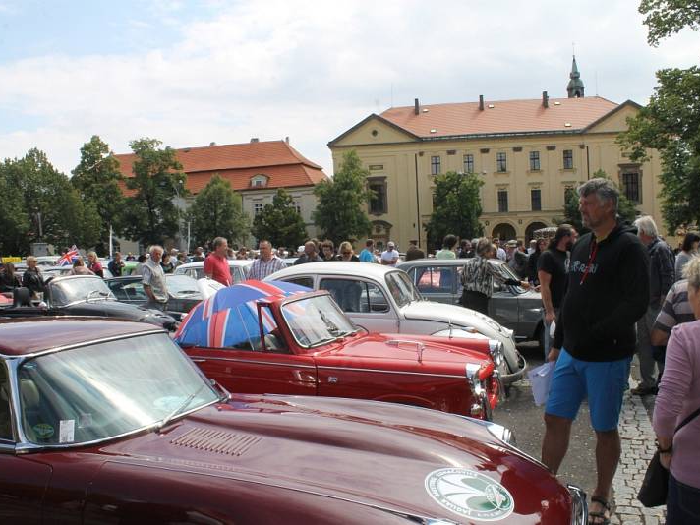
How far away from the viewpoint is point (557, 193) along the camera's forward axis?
7081 cm

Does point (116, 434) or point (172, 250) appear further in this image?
point (172, 250)

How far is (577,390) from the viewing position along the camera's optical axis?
448 cm

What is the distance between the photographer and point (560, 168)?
233ft

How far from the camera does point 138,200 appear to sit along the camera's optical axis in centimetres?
6406

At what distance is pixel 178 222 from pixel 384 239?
21642 mm

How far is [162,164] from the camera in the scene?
63459 millimetres

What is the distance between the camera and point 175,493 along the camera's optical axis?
2662mm

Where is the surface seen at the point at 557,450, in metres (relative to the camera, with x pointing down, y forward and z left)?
(1.30, 4.55, -1.43)

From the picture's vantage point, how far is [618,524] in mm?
4311

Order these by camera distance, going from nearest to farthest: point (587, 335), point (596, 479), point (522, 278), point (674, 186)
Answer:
point (587, 335)
point (596, 479)
point (522, 278)
point (674, 186)

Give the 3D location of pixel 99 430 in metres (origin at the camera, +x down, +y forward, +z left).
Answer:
(0.81, 3.19, 1.20)

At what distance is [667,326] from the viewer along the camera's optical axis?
516 centimetres

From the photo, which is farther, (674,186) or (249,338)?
(674,186)

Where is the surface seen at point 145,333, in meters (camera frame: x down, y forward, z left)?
(0.42, 3.92, 1.21)

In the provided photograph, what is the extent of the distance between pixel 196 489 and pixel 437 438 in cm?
133

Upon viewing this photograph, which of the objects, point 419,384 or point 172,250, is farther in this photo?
point 172,250

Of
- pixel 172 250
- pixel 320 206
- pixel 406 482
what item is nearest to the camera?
pixel 406 482

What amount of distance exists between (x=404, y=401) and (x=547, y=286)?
2.33 meters

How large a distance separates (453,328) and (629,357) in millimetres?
3542

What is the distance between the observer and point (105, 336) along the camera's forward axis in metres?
3.67

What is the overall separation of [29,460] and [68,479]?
11.9 inches

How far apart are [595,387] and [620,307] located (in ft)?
1.79
